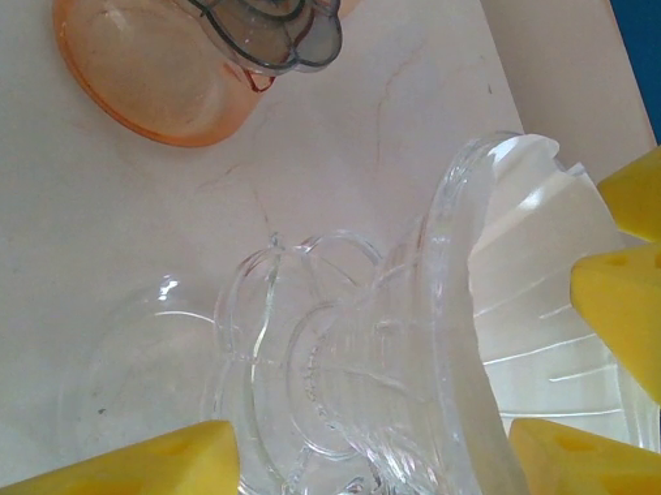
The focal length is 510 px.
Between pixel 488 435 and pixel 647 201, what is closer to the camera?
pixel 488 435

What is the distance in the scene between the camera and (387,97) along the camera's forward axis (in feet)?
1.42

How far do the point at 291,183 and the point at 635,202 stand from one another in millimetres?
205

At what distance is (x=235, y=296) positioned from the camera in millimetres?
277

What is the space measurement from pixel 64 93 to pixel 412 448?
0.746ft

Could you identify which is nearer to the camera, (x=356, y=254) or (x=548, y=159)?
(x=548, y=159)

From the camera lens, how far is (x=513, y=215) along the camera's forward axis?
0.13 metres

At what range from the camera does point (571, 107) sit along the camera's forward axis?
0.64 m

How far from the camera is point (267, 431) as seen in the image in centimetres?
26.7

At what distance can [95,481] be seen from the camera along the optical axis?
0.07 m

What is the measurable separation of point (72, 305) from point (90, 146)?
0.247ft

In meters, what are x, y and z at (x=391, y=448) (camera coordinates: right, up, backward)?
(0.014, -0.047, -0.118)

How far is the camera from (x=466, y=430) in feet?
0.26

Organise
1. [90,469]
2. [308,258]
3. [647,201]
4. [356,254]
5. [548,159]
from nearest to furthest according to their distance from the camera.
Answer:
[90,469], [548,159], [647,201], [308,258], [356,254]

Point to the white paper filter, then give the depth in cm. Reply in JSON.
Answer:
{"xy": [545, 282], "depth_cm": 14.2}

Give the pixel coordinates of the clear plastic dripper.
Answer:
(363, 387)

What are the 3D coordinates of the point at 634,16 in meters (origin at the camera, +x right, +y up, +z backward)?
(0.358, 0.273, -0.580)

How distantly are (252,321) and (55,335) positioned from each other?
0.314 feet

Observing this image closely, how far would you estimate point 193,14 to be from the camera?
0.19 metres
